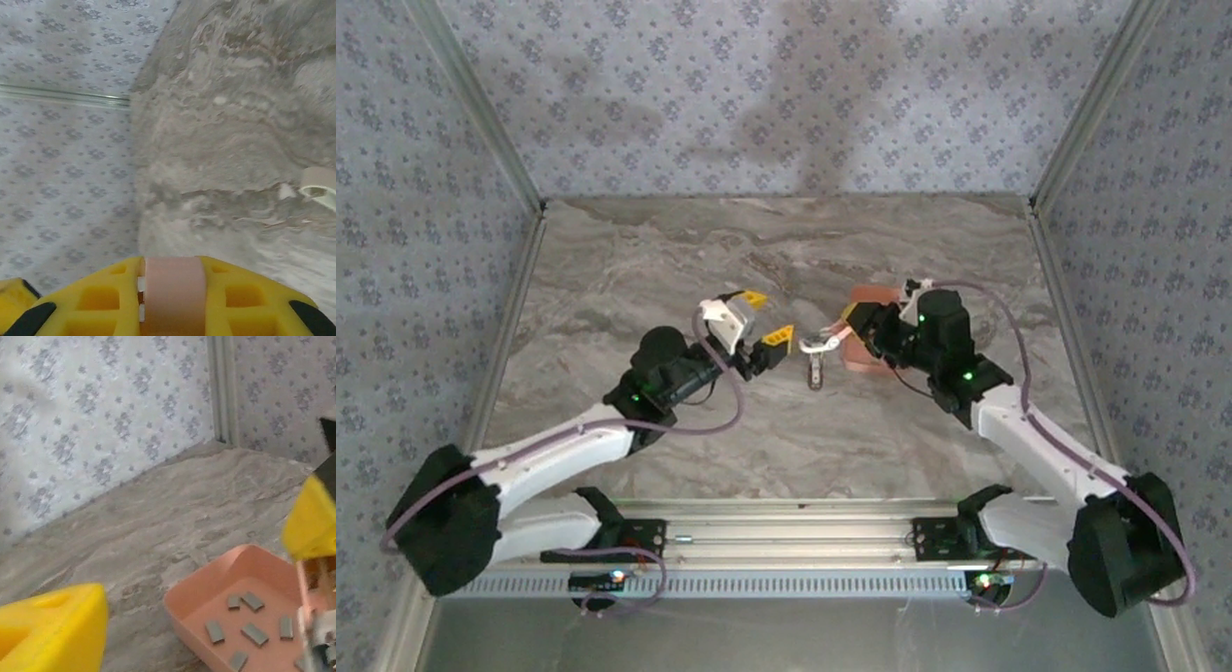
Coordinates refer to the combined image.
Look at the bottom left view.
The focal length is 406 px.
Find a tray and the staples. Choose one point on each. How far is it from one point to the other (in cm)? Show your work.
Tray: pixel (185, 608), depth ≈ 42.5 cm
Staples: pixel (252, 632), depth ≈ 39.8 cm
Gap in the image plane ≈ 7.0 cm
Depth gap = 42.5 − 39.8 = 2.7 cm
Total distance = √(gap in the image plane² + depth gap²) = √(7.0² + 2.7²) = 7.5 cm
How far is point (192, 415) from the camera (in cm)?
84.3
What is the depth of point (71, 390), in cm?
61.6
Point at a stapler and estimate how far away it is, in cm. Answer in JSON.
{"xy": [333, 649], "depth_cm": 15.8}
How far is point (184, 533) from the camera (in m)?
0.57
